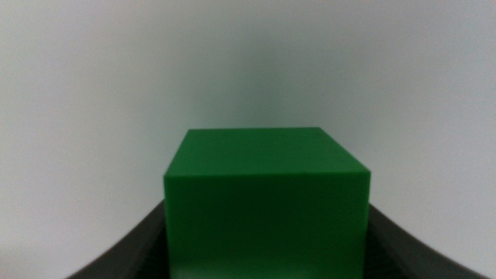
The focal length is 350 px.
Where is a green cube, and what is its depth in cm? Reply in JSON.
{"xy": [266, 193], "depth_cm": 10.3}
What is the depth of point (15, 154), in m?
0.172
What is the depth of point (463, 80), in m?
0.175
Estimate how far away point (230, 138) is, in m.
0.147
